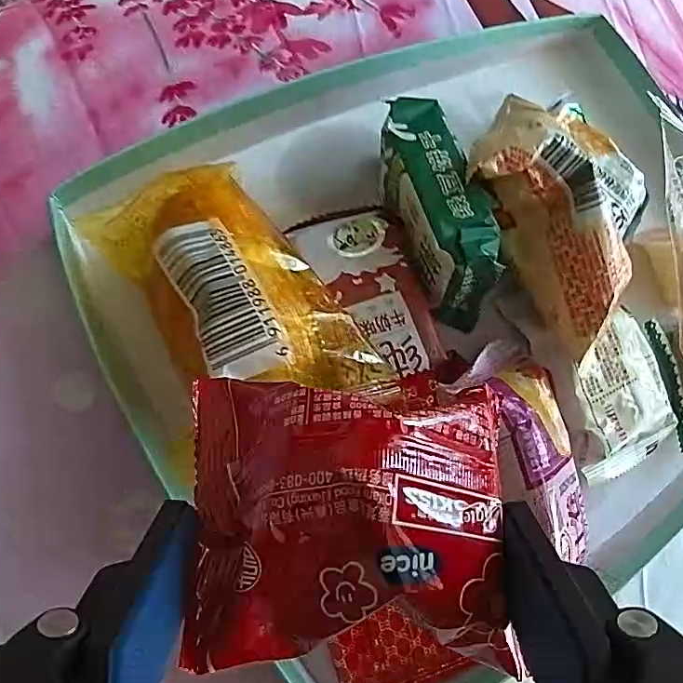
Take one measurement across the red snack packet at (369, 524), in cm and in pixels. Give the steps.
Real size ≈ 5.4 cm
Endpoints: (201, 522), (499, 526)
Size in the image = sqrt((499 - 201)^2 + (526 - 522)^2) = 298 px
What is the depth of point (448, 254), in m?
0.180
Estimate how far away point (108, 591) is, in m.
0.078
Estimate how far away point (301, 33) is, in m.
0.233
